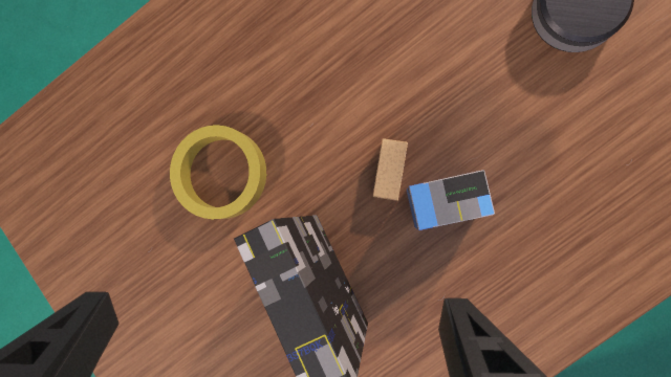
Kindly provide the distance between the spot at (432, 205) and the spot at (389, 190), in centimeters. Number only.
6.6
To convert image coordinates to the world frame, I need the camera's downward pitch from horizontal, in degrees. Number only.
82
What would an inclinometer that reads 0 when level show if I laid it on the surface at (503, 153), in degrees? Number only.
0
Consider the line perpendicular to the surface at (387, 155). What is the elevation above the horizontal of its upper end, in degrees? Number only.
90
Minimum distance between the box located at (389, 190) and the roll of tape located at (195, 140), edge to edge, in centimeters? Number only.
11.9
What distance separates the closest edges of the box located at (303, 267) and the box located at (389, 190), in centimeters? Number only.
6.3
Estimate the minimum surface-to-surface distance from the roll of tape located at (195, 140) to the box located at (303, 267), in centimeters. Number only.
4.8
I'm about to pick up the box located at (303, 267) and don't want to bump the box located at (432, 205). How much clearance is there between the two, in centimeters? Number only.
8.8
